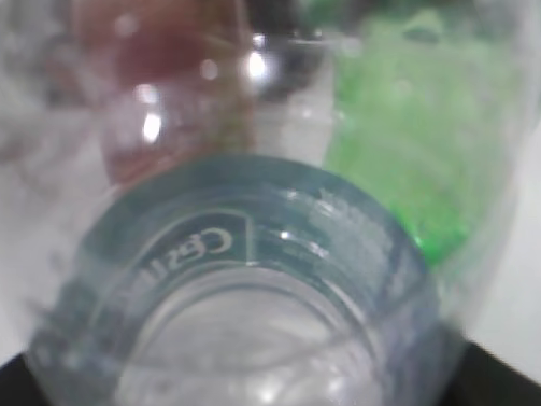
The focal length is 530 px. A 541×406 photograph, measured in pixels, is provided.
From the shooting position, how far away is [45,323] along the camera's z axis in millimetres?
161

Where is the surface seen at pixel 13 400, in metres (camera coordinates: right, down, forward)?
(-0.035, 0.027, 0.072)

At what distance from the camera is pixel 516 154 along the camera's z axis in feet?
0.779

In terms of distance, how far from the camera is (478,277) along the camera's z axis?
0.178 m

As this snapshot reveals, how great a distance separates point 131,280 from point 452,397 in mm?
117

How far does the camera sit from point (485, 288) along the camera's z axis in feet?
0.569

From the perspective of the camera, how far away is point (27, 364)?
0.268 feet

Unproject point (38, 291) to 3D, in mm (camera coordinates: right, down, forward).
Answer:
(-76, 29, 172)

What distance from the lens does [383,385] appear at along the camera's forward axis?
10.7 cm

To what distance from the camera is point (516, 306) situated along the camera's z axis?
0.550ft

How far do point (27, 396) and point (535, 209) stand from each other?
189 mm

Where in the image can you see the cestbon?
(243, 288)

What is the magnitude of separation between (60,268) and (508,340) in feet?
0.471

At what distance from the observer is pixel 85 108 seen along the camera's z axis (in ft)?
0.844

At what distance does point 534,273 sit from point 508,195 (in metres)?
0.044
